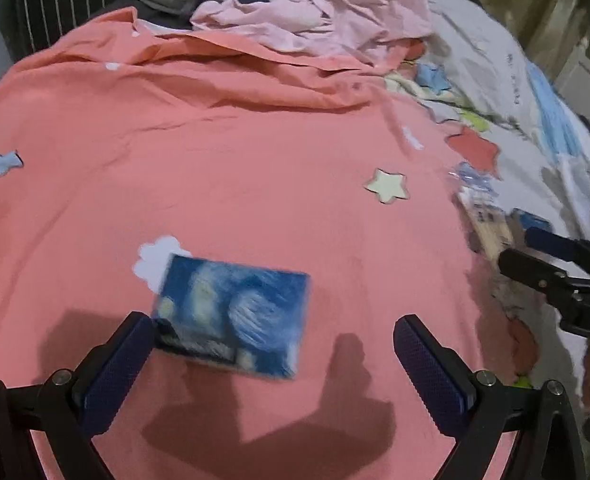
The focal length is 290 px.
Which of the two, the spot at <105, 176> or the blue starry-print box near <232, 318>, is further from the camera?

the spot at <105, 176>

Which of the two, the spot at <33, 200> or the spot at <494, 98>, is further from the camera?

the spot at <494, 98>

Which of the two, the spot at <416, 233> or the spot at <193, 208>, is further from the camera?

the spot at <416, 233>

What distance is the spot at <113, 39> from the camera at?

approx. 227 millimeters

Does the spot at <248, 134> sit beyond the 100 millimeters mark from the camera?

yes

